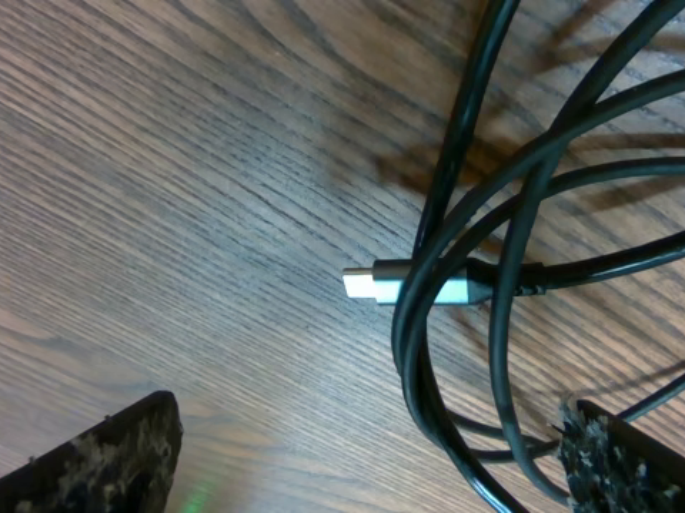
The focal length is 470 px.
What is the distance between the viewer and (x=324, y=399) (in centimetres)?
17.2

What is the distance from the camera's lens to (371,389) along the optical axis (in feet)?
0.53

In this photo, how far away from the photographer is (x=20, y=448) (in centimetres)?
25.8

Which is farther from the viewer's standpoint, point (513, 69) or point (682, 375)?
point (682, 375)

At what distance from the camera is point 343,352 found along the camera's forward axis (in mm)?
154

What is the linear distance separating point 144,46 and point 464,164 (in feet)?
0.26

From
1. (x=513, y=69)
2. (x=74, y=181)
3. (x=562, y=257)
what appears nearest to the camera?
(x=513, y=69)

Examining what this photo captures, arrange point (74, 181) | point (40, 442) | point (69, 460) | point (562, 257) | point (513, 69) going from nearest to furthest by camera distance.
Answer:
point (69, 460) < point (513, 69) < point (562, 257) < point (74, 181) < point (40, 442)

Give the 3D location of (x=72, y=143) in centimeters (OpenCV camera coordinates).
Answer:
(-7.4, -3.1, 13.2)

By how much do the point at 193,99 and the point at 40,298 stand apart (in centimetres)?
11.0

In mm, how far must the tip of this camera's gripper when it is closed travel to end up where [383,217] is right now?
51

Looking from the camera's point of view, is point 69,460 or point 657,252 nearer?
point 69,460

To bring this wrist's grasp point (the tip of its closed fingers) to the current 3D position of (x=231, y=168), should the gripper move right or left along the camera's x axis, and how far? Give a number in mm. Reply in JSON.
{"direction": "left", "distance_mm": 35}

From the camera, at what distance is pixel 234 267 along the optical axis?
14.3cm

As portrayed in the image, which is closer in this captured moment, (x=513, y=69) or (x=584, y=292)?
(x=513, y=69)

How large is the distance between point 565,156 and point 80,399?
0.22m

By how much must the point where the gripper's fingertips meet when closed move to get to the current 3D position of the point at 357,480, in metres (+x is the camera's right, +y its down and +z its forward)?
(0.000, 0.064, 0.105)

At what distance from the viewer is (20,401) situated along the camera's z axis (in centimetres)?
22.6

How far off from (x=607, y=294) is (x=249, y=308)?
4.18 inches

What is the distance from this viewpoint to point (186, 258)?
14.7 cm

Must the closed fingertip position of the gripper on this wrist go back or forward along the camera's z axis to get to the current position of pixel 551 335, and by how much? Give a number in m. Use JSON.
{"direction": "forward", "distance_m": 0.035}

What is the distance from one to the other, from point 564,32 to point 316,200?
68mm

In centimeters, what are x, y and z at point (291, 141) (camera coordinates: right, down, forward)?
(-1.2, -2.8, 11.5)

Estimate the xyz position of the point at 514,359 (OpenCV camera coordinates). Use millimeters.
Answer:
(53, 32, 138)

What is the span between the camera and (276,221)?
130 millimetres

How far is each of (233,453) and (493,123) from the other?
18.1cm

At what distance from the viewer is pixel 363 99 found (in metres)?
0.10
